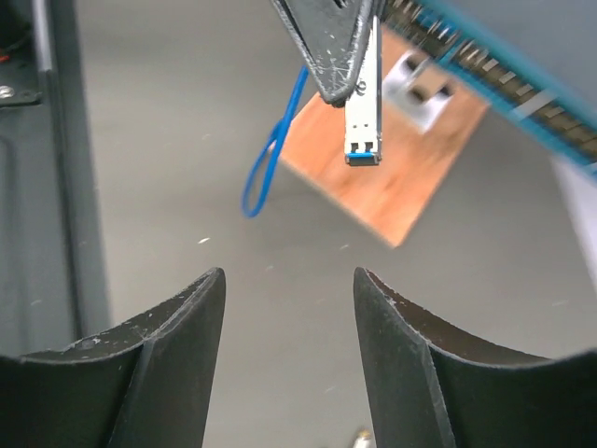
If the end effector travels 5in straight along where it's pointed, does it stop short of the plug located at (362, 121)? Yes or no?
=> no
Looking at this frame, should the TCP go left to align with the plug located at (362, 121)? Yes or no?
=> no
